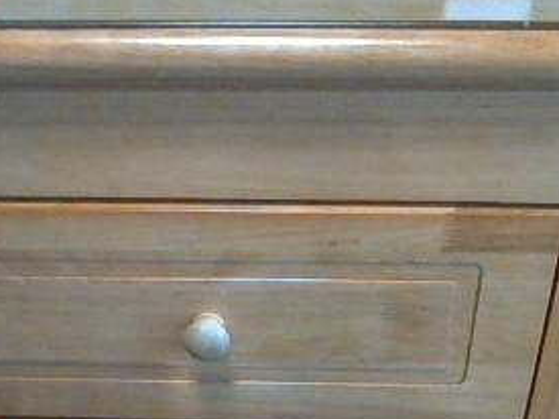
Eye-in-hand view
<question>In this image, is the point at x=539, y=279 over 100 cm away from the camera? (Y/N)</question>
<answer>N</answer>
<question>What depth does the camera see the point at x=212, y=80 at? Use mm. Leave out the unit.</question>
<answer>375</answer>
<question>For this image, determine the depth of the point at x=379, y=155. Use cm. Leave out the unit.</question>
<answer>40.1</answer>
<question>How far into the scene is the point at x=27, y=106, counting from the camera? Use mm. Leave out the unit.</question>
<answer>392</answer>
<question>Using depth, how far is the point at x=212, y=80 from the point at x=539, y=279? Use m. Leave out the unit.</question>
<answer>0.203</answer>
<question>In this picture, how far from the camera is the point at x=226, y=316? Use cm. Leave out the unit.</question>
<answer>44.6</answer>
